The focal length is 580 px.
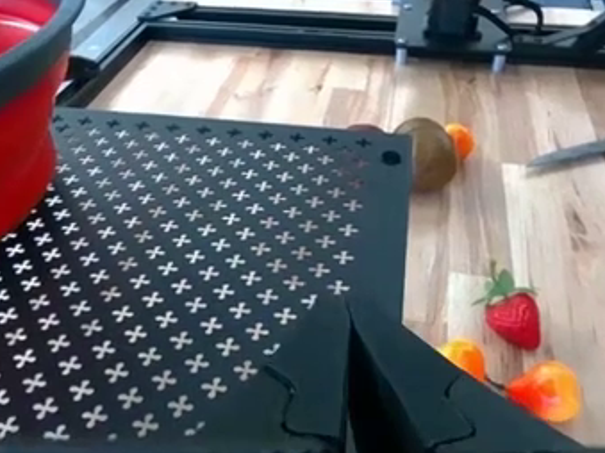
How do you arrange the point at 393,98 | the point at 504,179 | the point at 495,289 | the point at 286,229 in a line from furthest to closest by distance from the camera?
the point at 393,98
the point at 504,179
the point at 495,289
the point at 286,229

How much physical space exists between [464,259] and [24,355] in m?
0.312

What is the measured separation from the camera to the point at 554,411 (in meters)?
0.307

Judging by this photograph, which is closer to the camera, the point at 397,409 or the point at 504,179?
the point at 397,409

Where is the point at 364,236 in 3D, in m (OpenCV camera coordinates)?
(0.025, 0.004, 0.231)

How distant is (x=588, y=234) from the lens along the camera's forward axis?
0.437 m

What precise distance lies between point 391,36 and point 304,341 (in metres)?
0.662

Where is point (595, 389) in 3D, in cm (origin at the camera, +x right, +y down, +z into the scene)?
(17.0, 9.5, 33.4)

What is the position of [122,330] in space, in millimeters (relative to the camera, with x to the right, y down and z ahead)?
(-61, 35, 194)

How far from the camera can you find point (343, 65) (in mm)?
667

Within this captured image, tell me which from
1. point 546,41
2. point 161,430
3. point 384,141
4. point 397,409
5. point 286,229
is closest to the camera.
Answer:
point 397,409

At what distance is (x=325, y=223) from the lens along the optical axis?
23.7cm

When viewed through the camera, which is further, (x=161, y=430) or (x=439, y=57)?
(x=439, y=57)

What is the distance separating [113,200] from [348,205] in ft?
0.333

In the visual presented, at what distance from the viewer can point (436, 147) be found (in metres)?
0.464

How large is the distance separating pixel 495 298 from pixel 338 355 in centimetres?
30.8

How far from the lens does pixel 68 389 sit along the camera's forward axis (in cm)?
17.6

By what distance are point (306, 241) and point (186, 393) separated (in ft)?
0.259

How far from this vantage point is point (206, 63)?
2.213 feet

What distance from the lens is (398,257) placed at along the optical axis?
221mm

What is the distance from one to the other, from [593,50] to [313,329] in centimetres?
68.2

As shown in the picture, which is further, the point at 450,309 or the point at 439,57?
the point at 439,57

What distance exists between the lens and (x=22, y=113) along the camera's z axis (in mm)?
190
